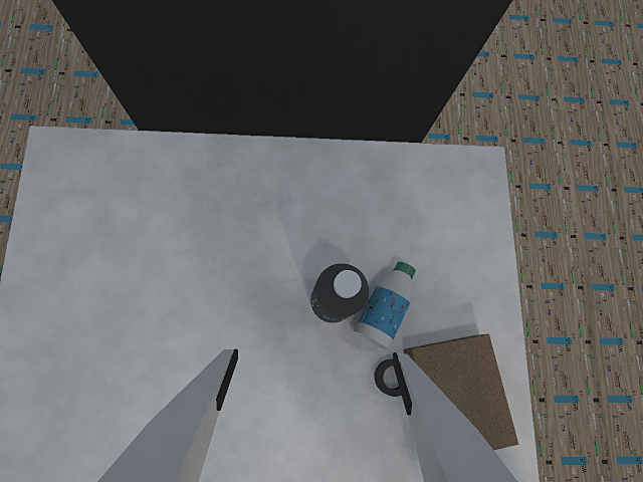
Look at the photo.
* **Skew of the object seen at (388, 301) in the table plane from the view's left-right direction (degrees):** 62
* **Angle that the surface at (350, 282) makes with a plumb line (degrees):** 90
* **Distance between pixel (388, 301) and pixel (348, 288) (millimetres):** 136
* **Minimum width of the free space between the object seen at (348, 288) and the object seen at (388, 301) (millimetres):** 12
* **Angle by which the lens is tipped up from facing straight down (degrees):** 15
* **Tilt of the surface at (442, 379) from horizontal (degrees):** 0
